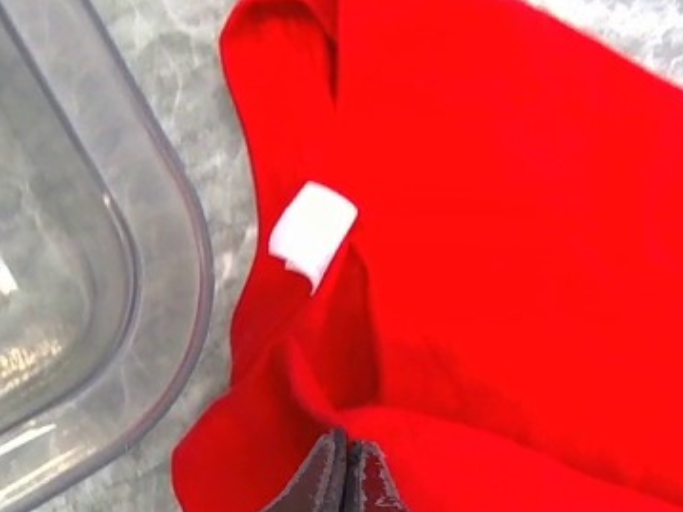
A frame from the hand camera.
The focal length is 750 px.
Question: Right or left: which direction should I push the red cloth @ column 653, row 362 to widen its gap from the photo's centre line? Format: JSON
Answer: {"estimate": "right"}

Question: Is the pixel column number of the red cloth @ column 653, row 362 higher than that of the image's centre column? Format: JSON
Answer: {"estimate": "yes"}

